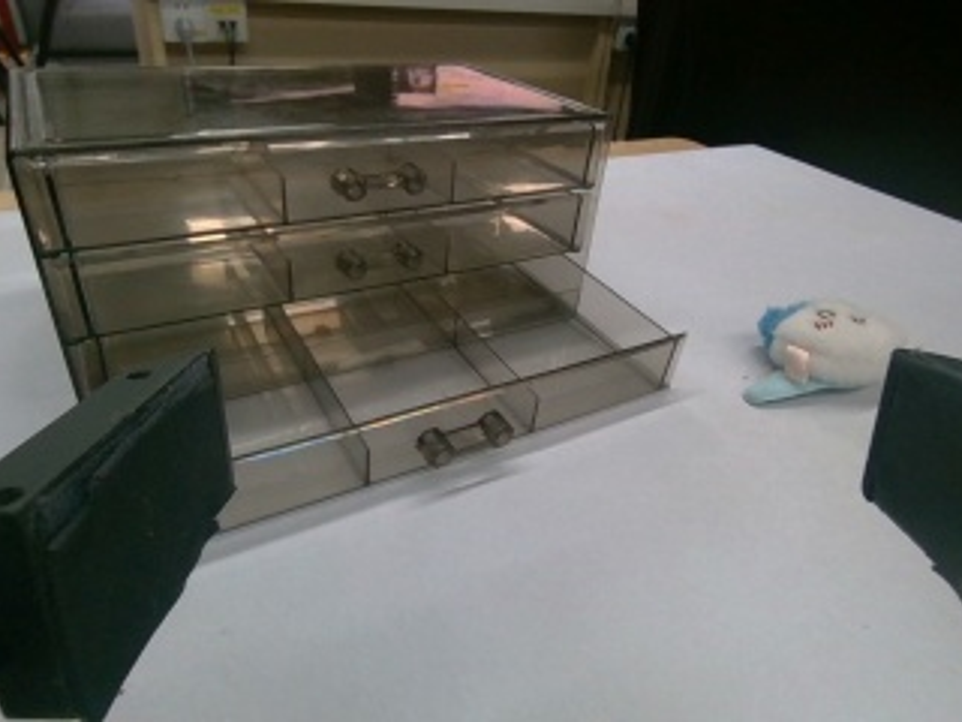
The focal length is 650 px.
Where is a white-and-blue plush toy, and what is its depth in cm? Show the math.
Position in the image: (831, 341)
Edge pixels: (770, 355), (903, 331)
Span in the image = √((903 − 770)² + (355 − 331)²) = 135 px
Actual span ≈ 6.5 cm
Distance from the camera = focal length × actual span / span in the image = 650 × 6.5 / 135 = 31.3 cm
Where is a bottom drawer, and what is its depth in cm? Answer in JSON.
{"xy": [386, 380], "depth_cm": 28.3}
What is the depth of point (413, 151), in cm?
25.8
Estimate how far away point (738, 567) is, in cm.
21.3
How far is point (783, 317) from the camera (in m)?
0.32
